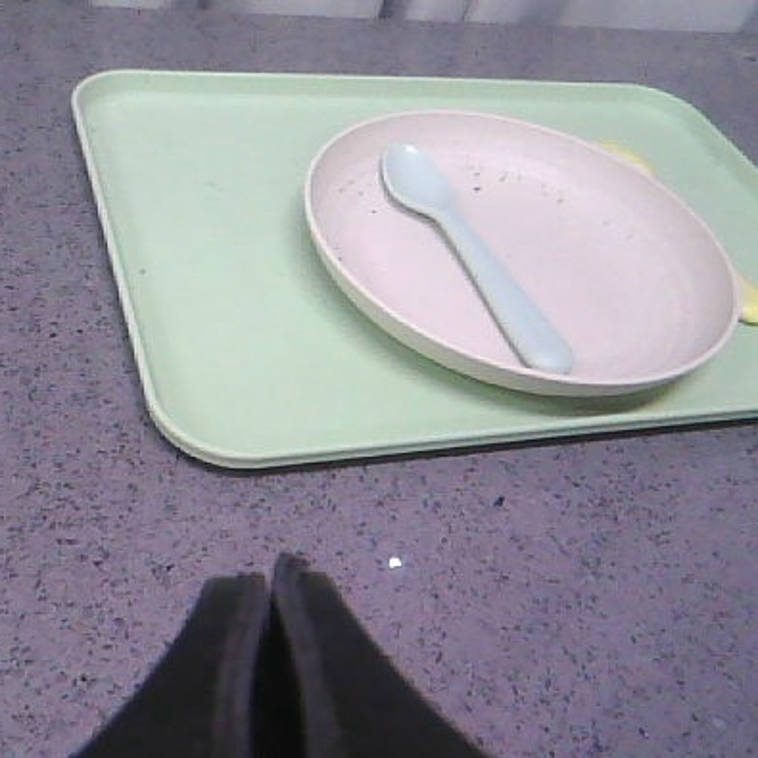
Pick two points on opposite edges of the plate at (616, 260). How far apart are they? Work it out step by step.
Physical size ≈ 19.3 cm
Edges: (306, 184), (734, 327)
Apparent size = √((734 − 306)² + (327 − 184)²) = 451 px
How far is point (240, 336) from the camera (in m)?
0.385
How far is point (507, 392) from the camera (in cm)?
38.7
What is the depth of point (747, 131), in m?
0.592
